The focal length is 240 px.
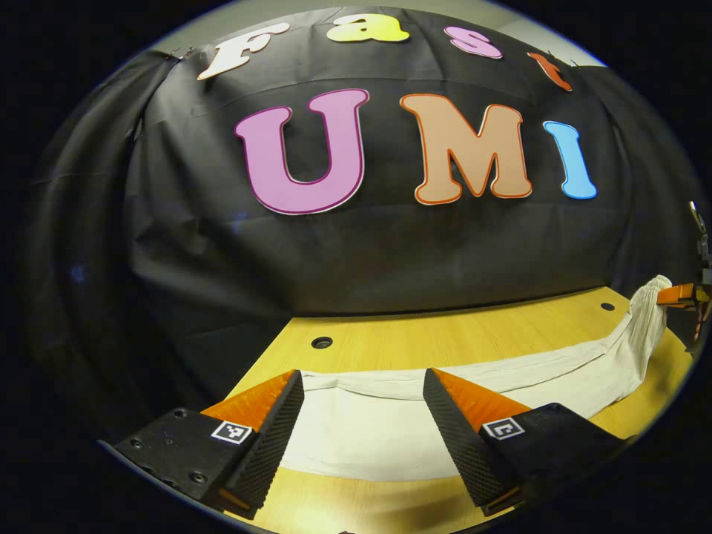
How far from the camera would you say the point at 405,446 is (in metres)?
0.220

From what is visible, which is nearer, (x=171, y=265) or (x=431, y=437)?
(x=431, y=437)

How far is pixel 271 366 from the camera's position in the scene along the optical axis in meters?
0.427

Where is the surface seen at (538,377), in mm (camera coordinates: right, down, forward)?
(316, 217, 276)

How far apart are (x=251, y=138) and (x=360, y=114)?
24.5cm

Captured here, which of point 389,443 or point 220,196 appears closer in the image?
point 389,443

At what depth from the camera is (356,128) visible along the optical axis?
0.409 metres

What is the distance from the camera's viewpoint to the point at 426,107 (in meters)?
0.384

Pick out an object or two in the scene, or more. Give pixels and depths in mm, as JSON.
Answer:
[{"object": "black cloth wall", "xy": [370, 260], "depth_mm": 525}, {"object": "tabletop", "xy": [452, 337], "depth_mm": 465}]

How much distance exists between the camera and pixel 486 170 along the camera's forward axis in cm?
43.2

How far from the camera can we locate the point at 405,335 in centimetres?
49.8

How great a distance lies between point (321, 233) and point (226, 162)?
303 millimetres

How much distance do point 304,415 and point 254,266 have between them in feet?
1.308

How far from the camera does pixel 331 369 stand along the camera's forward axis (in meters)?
0.411

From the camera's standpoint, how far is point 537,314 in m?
0.470

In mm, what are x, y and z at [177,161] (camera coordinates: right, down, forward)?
(-455, -307, 417)

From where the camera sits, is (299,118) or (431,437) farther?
(299,118)

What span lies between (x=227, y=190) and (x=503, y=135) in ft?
2.181
